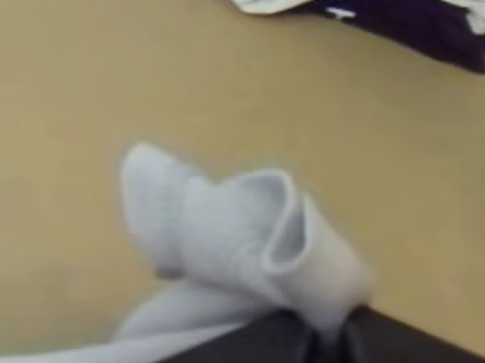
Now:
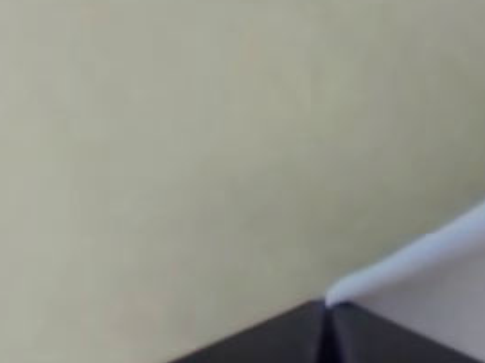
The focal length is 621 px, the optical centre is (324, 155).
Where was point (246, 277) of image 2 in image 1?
out of view
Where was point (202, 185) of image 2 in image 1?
out of view
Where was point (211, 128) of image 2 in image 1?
out of view
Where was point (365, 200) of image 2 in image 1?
out of view
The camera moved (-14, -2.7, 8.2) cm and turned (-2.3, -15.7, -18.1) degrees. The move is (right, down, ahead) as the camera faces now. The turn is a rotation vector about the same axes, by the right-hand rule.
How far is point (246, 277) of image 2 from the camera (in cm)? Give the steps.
Same point in image 1: out of view, so can't triangulate
Depth ≈ 28.4 cm
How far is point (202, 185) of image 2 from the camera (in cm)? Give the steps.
Same point in image 1: out of view, so can't triangulate
Depth ≈ 30.4 cm
